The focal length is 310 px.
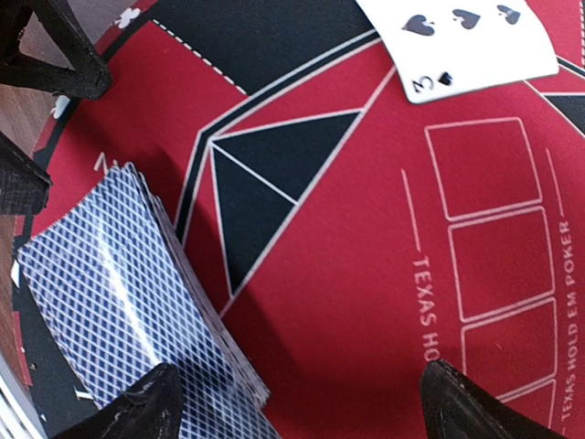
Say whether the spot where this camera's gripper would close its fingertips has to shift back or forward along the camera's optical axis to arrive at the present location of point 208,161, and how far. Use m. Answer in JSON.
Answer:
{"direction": "forward", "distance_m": 0.020}

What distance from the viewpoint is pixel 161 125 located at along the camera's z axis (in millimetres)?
116

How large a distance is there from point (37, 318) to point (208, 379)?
0.109 meters

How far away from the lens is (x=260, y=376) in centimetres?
10.2

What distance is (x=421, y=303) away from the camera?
99 mm

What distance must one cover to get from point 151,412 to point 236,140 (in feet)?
0.311

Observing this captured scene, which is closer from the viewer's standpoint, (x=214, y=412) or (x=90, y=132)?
(x=214, y=412)

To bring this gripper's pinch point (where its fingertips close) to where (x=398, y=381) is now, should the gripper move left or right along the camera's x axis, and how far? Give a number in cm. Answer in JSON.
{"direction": "right", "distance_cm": 3.5}

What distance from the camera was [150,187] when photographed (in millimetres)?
113

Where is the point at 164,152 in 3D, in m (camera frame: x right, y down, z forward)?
(-0.053, -0.026, 0.114)

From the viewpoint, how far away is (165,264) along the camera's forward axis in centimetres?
8.9

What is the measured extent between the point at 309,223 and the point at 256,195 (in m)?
0.021

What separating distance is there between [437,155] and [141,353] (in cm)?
12.2

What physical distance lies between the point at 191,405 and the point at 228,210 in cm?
6.9

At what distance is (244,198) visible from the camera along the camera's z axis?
109mm

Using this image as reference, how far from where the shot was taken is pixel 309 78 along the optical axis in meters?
0.111

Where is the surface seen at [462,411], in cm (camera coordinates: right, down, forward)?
(4.3, 5.1, 6.2)

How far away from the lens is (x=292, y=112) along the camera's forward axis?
110 millimetres

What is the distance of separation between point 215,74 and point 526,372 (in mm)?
176

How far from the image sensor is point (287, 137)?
109 millimetres

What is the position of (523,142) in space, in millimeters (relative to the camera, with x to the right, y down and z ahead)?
(91, -30, 99)

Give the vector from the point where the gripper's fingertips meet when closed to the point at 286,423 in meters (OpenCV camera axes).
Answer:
(-0.005, 0.023, 0.007)

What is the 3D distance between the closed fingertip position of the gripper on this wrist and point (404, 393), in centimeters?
3.9

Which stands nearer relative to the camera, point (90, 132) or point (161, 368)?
point (161, 368)

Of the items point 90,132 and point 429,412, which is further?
point 90,132
